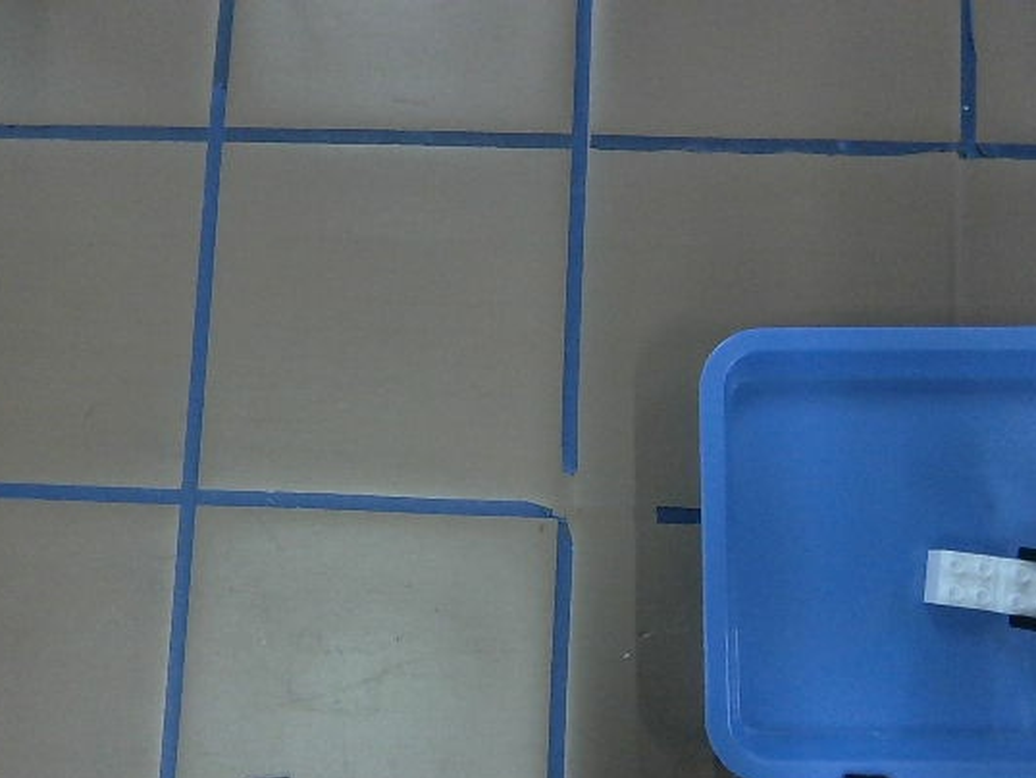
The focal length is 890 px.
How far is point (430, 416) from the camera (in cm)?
57.0
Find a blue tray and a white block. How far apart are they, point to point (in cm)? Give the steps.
Blue tray: at (863, 451), depth ≈ 54.9 cm
White block: at (961, 578), depth ≈ 52.2 cm
Gap in the image plane ≈ 8.9 cm
Depth gap = 54.9 - 52.2 = 2.7 cm
Distance = √(gap in the image plane² + depth gap²) = √(8.9² + 2.7²) = 9.3 cm
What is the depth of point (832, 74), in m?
0.57
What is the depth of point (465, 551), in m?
0.56
